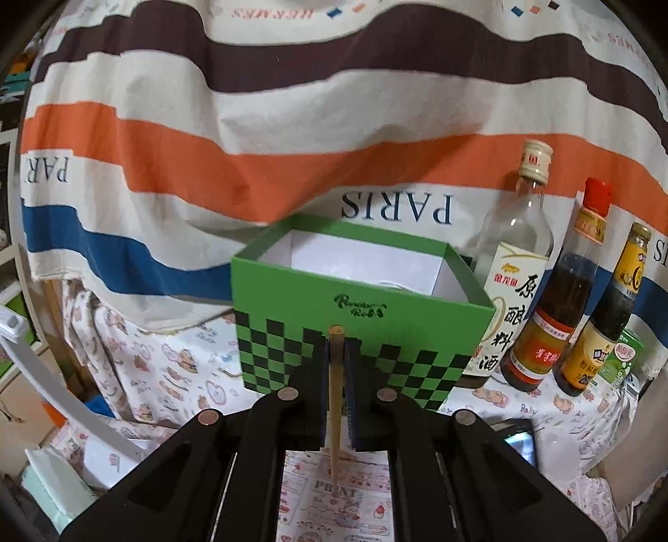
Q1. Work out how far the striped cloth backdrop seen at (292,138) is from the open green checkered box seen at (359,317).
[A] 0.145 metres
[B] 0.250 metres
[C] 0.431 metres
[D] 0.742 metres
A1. [A] 0.145 metres

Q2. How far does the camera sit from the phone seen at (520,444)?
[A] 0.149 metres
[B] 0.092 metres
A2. [A] 0.149 metres

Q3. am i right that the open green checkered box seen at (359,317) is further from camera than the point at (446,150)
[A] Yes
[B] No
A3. [B] No

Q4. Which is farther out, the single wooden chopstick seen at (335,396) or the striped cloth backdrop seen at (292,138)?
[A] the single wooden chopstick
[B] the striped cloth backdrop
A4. [B] the striped cloth backdrop

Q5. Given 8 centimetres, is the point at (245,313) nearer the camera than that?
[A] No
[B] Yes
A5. [A] No

